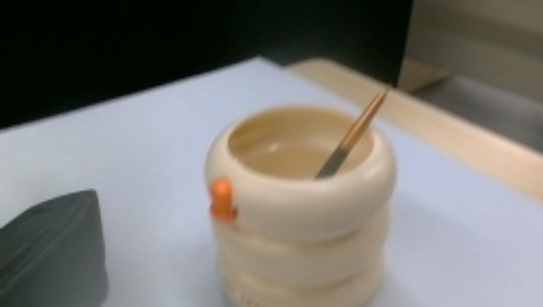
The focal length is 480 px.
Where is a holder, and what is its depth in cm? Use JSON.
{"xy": [301, 215], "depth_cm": 21.9}
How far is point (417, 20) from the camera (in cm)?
164.7
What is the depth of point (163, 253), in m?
0.325
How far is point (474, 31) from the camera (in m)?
1.500
